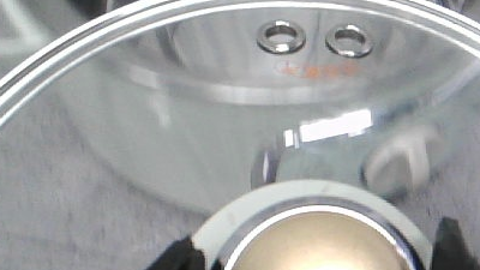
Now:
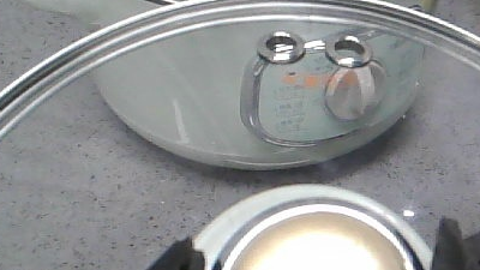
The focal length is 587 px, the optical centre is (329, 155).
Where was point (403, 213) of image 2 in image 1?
out of view
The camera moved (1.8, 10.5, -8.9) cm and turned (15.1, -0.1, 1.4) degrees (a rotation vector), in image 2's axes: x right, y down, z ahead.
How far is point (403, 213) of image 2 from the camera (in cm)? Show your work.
Match in image 1: out of view, so can't triangulate
Estimated depth ≈ 38.6 cm
